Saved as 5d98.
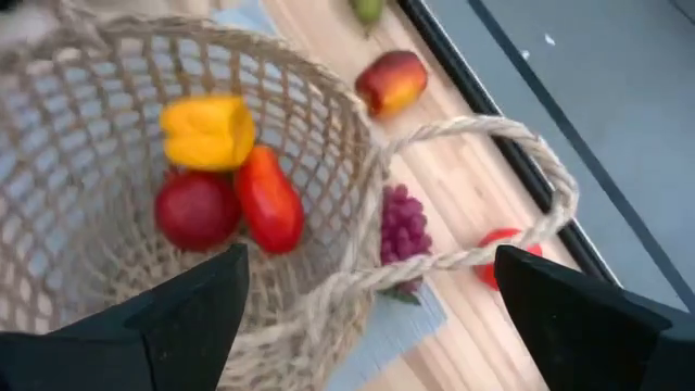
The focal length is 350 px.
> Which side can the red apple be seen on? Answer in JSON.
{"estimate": "left"}
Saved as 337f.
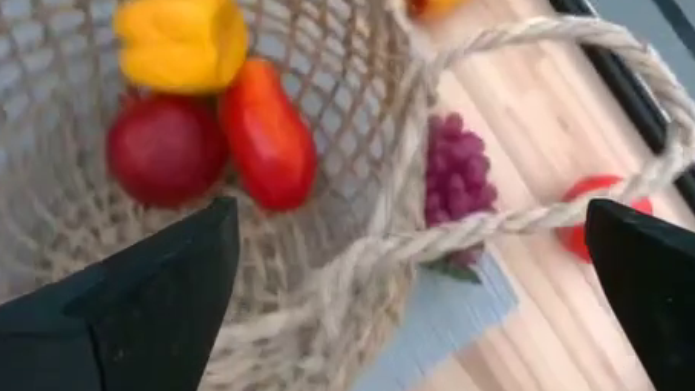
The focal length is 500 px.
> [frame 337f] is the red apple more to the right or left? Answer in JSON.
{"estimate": "left"}
